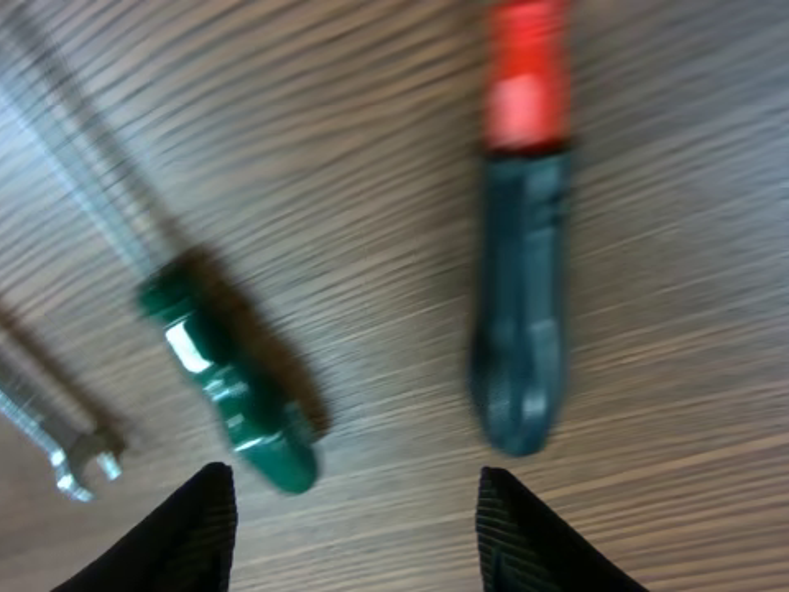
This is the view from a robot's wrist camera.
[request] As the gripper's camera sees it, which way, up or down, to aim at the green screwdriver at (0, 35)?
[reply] Up
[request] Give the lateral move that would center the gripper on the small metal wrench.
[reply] Left by 8.5 centimetres
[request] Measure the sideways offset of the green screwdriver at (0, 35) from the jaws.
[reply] Left by 7.2 centimetres
